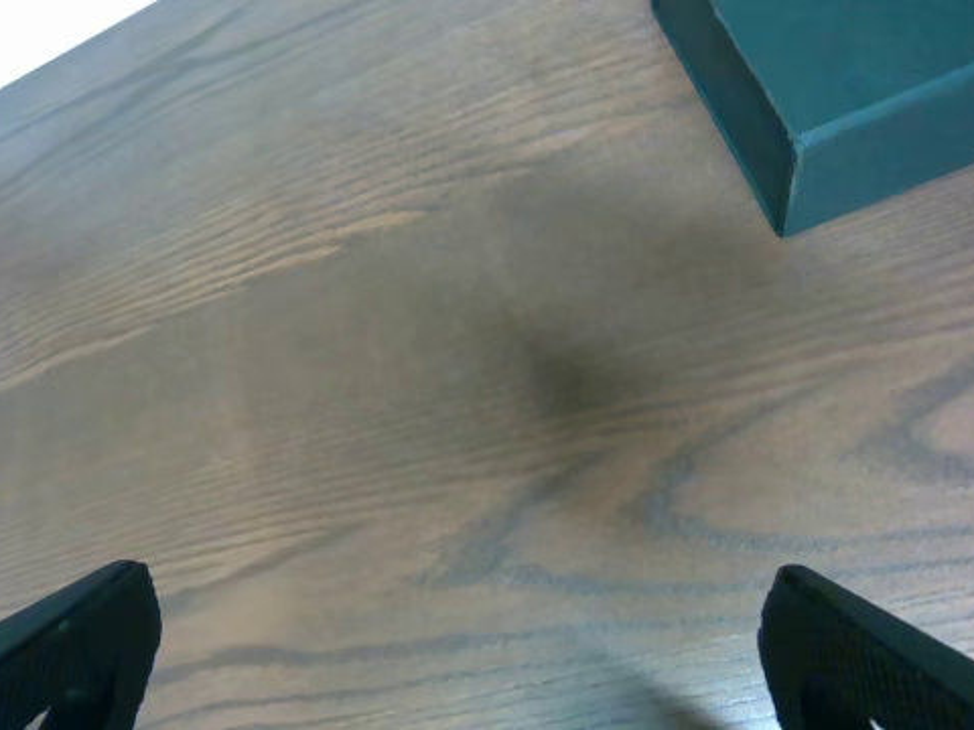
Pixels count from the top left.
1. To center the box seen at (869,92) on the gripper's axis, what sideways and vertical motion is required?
17.1 cm to the right, 5.5 cm up.
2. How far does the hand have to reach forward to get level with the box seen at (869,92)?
About 22.1 cm.
